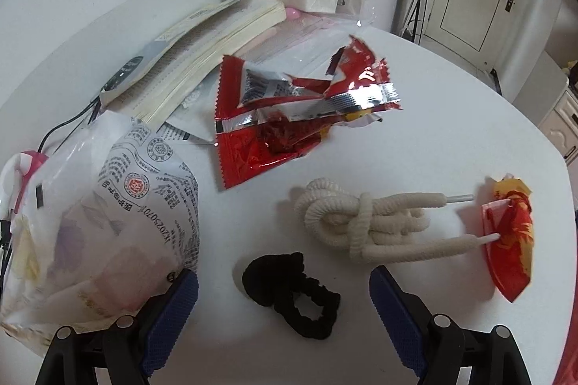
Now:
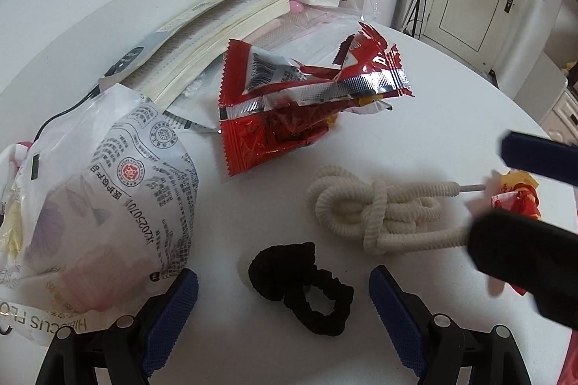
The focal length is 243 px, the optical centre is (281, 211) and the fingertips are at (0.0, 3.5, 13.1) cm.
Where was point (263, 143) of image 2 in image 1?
[257, 155]
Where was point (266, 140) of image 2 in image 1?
[260, 152]
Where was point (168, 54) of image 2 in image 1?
[167, 66]
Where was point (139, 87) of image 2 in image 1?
[139, 99]
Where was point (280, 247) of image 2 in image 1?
[271, 256]
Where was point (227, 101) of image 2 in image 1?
[223, 114]
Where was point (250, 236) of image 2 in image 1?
[246, 243]
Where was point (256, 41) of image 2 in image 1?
[252, 51]
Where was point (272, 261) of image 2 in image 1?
[264, 270]
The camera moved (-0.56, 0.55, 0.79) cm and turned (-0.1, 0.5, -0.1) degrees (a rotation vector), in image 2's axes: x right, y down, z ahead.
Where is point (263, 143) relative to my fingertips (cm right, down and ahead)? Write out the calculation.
Same point in image 1: (257, 155)
Lens distortion: too large to triangulate
Estimated depth ≈ 13.9 cm
Right of the camera = (x - centre x) * depth / focal length = (263 - 281) * 13.9 / 243 = -1.0 cm
Down from the camera = (y - centre y) * depth / focal length = (143 - 211) * 13.9 / 243 = -3.9 cm
From the fingertips = (right, down, depth) - fingertips = (-1.0, -3.9, 13.9) - (0.0, 3.5, 13.1) = (-1.0, -7.4, 0.8) cm
Between the fingers? no
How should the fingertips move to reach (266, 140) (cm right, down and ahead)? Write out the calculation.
Same point in image 1: (260, 152)
Lens distortion: too large to triangulate
Estimated depth ≈ 13.9 cm
Right of the camera = (x - centre x) * depth / focal length = (266 - 281) * 13.9 / 243 = -0.9 cm
Down from the camera = (y - centre y) * depth / focal length = (140 - 211) * 13.9 / 243 = -4.1 cm
From the fingertips = (right, down, depth) - fingertips = (-0.9, -4.1, 13.9) - (0.0, 3.5, 13.1) = (-0.9, -7.6, 0.8) cm
Between the fingers? no
